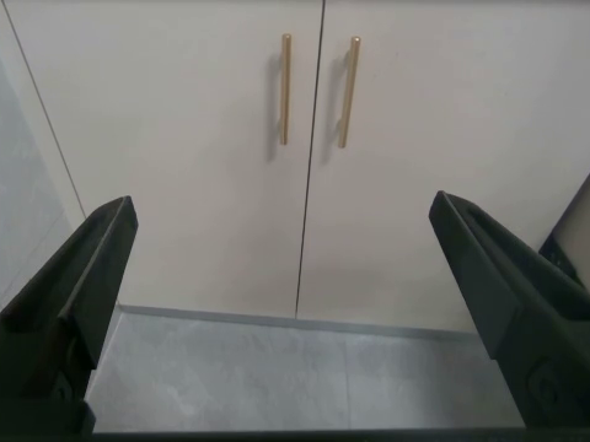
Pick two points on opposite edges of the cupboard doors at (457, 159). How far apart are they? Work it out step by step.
Actual size ≈ 39.3 cm
Endpoints: (313, 146), (589, 171)
Size in pixels = √((589 - 313)² + (171 - 146)²) = 277 px
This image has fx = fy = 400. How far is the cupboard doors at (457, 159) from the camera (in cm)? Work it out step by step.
Distance = focal length · actual size / size in pixels = 400 · 39.3 / 277 = 56.8 cm
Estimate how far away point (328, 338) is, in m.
0.946
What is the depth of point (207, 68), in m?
0.511
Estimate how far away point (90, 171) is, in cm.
64.2
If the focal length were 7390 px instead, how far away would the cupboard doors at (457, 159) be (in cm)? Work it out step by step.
Distance = focal length · actual size / size in pixels = 7390 · 39.3 / 277 = 1048.5 cm
